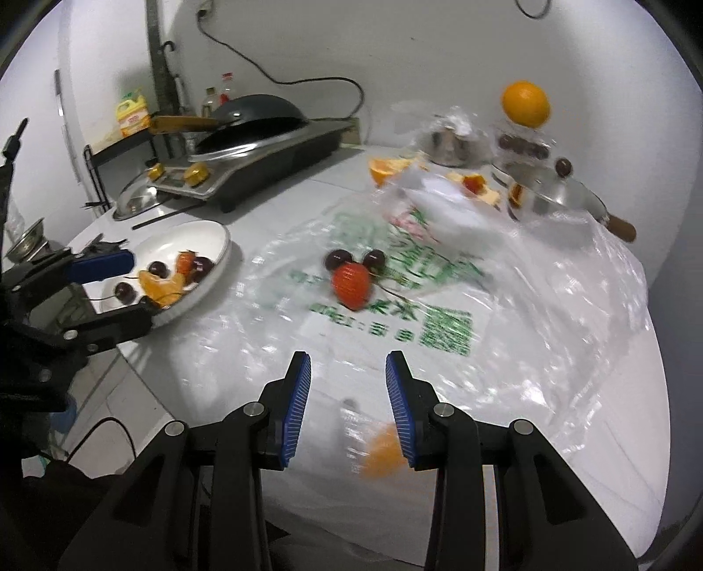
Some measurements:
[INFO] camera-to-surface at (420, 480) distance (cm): 12.8
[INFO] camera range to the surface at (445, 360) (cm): 19.1
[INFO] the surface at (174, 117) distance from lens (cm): 29.5
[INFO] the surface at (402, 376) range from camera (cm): 9.8
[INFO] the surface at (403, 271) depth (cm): 26.6
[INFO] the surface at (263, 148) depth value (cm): 39.1
